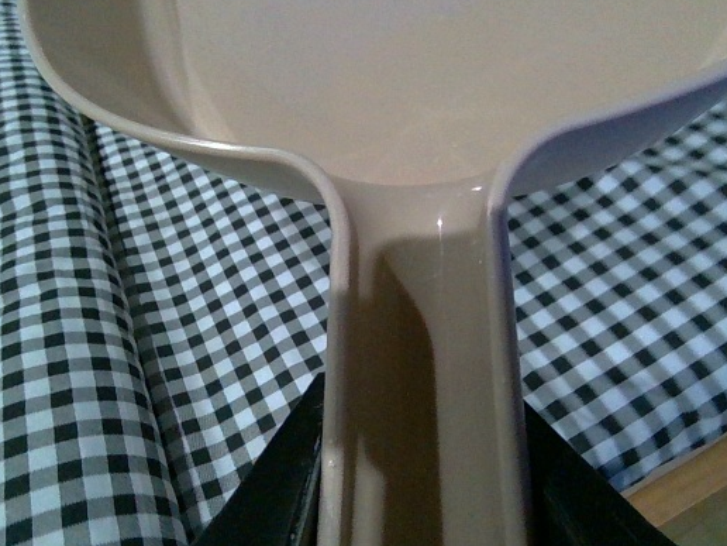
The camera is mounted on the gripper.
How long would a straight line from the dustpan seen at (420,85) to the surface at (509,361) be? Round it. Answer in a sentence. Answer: Measured point to point, the dustpan seen at (420,85) and the surface at (509,361) are 0.12 m apart.
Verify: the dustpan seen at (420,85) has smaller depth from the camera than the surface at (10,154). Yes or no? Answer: Yes
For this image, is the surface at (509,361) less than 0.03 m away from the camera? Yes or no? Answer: No
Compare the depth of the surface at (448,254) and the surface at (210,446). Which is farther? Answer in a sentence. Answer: From the camera's viewpoint, the farther of the surface at (448,254) and the surface at (210,446) is the surface at (210,446).
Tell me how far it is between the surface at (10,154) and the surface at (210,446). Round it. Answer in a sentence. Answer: The vector from the surface at (10,154) to the surface at (210,446) has a length of 0.28 m.
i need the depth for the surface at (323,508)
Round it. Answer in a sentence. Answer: Relative to the camera, the surface at (323,508) sits at a depth of 0.07 m.
